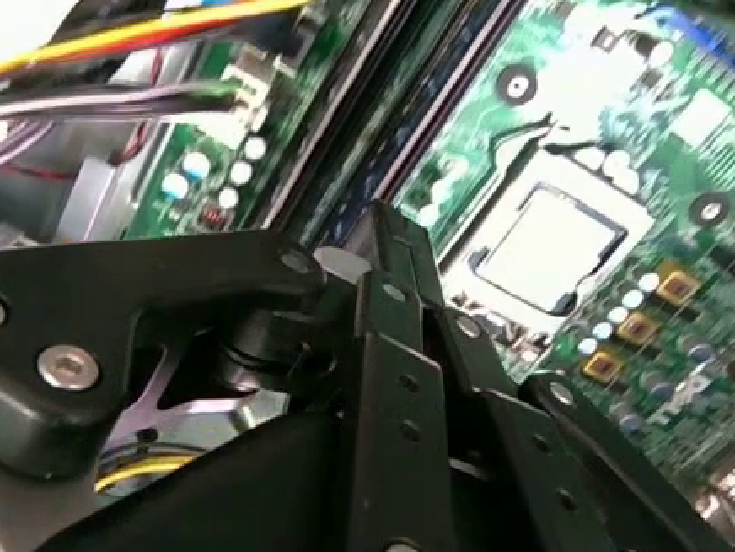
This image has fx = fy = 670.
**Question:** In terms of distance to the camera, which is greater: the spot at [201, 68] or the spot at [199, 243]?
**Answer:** the spot at [201, 68]

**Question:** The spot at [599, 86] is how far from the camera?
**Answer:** about 0.194 m

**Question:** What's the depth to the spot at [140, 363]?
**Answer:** about 0.097 m

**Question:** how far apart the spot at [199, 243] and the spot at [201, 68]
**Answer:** about 0.096 m

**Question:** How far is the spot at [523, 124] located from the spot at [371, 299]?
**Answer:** about 0.106 m

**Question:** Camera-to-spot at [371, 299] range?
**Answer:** about 0.117 m

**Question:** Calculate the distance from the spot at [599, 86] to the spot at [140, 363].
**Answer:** about 0.154 m

